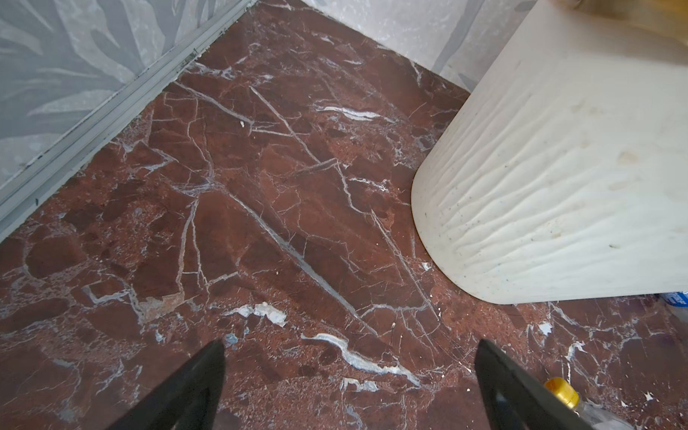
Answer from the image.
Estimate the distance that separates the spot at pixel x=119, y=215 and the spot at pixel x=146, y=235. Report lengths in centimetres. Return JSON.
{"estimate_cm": 3.1}
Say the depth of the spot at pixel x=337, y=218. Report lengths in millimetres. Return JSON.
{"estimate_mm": 301}
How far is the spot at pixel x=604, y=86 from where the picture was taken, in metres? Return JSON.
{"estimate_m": 0.128}
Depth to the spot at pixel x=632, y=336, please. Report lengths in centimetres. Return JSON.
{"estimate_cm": 34.8}
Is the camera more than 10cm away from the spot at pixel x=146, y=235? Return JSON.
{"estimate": true}
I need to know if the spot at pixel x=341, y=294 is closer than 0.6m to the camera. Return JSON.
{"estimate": true}
